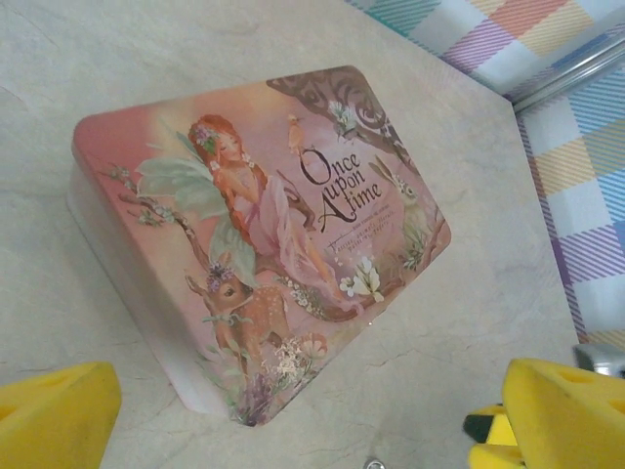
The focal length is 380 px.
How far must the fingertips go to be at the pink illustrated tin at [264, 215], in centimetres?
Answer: From the fingertips, the distance to the pink illustrated tin at [264, 215] comes to 14.6cm.
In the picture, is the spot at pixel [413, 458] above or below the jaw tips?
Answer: In the picture, the spot at pixel [413, 458] is below the jaw tips.
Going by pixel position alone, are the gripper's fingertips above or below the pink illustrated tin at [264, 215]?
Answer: In the image, the gripper's fingertips are below the pink illustrated tin at [264, 215].
